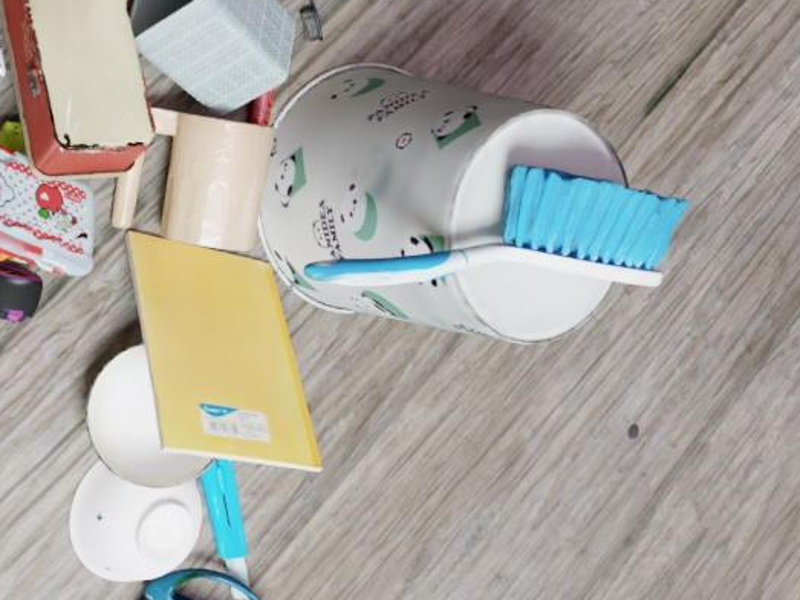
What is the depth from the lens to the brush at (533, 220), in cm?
101.3
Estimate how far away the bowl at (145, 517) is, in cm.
115.7
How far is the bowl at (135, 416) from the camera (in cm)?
114.4
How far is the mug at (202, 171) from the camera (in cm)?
115.7
